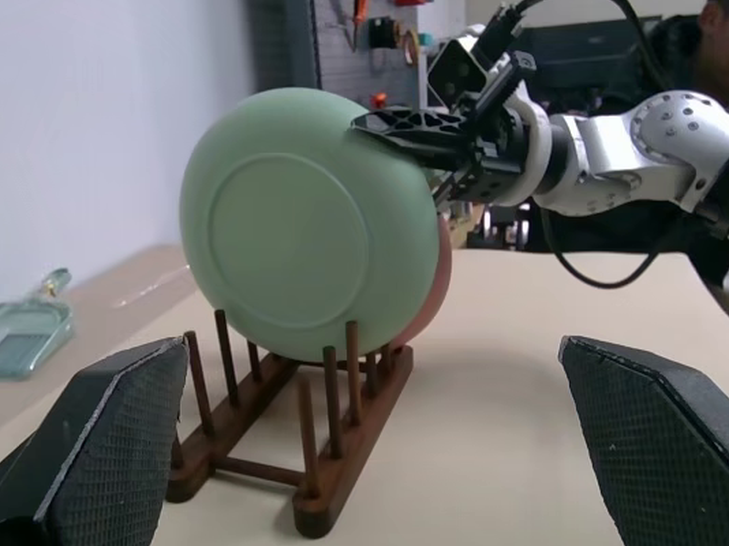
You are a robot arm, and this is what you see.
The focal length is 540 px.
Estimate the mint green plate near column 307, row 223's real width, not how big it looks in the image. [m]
~0.176 meters
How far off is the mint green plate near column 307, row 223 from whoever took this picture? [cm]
~33.0 centimeters
